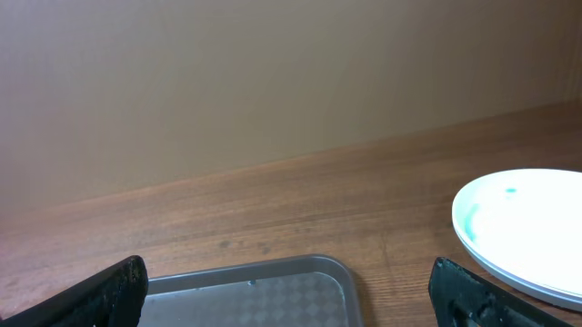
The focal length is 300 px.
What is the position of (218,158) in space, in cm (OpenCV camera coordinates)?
(-15.1, -0.9, 64.3)

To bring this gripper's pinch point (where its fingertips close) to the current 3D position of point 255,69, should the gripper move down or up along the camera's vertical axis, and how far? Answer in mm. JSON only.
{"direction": "up", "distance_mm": 210}

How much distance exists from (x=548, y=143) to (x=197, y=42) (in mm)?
605

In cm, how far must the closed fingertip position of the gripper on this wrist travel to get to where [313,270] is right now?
25.2

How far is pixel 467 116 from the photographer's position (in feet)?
1.927

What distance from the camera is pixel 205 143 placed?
0.627 metres

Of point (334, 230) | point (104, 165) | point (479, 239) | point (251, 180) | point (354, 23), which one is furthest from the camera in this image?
point (104, 165)

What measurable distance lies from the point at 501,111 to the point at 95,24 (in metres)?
0.786

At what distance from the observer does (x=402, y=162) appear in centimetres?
50.8

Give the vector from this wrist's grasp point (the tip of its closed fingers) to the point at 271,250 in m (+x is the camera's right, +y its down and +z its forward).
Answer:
(-0.022, 0.080, 0.290)

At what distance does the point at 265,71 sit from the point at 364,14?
20.0 cm

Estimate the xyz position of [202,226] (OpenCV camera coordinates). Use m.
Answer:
(-0.139, 0.104, 0.476)

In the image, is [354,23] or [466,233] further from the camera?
[354,23]

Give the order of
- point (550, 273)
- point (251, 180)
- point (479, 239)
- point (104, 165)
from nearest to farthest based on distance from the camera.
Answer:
point (550, 273), point (479, 239), point (251, 180), point (104, 165)

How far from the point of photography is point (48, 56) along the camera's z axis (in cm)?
55.2

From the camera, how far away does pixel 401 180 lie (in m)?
0.460

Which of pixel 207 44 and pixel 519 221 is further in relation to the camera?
pixel 207 44

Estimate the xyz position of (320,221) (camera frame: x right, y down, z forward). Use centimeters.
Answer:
(4.5, 8.3, 41.6)

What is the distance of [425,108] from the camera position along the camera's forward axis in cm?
58.2

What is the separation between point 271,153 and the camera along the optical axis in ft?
2.082

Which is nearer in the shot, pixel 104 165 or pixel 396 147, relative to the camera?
pixel 396 147

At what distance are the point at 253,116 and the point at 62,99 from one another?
0.387 metres

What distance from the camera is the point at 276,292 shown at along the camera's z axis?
316mm

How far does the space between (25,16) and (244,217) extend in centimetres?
52.9

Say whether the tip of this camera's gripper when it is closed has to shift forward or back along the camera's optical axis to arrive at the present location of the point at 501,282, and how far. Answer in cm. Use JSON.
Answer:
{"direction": "forward", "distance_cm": 17.1}

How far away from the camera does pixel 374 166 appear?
51.8cm

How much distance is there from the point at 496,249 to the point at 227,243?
0.322m
